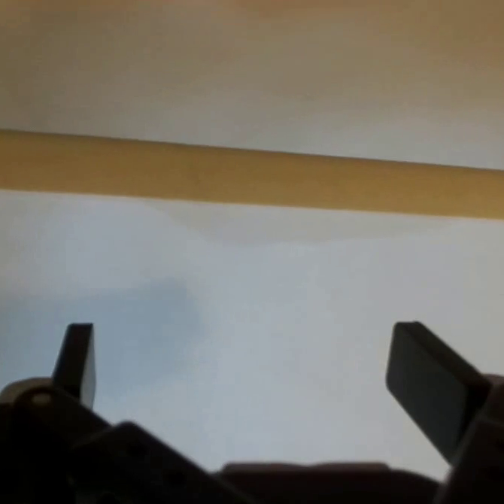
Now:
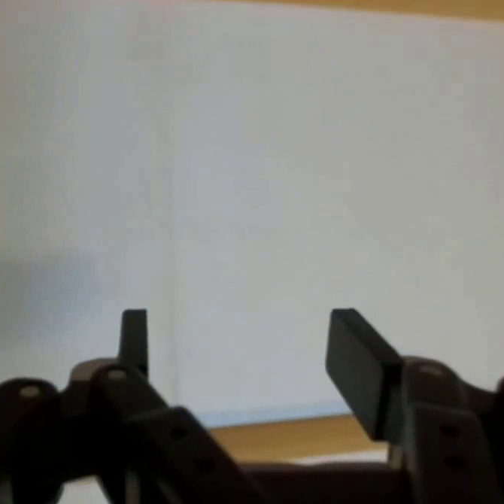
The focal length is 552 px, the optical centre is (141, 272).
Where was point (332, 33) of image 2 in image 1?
[356, 244]
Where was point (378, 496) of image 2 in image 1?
on the gripper
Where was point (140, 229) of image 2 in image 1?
hidden
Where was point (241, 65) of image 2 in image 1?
[253, 283]
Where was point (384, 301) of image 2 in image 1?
out of view
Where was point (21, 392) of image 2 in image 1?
on the gripper
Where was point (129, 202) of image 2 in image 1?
hidden
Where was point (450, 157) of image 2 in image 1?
hidden
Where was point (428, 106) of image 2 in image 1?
[467, 323]
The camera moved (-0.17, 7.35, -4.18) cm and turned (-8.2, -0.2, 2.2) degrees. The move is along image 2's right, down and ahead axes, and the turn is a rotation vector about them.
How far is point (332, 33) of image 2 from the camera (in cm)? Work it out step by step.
Match in image 1: (356, 244)
Lens distortion: small
Without the rotation = (356, 244) rotated by (8.2, 0.2, -2.2) degrees = (360, 155)
Parallax in y = 155 − 33 = 122 px
Pixels from centre = 155 − 272 = -117 px
Depth = (focal length × move down − pixels from centre × move ahead) ÷ parallax = (552 × 7.35 − (-117) × (-4.18)) ÷ 122 = (4057.2 − 489.06) ÷ 122 = 3568.14 ÷ 122 = 29.2 cm
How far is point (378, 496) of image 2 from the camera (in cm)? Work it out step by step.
Match in image 1: it moves with the camera, so can't triangulate
Depth ≈ 8.9 cm
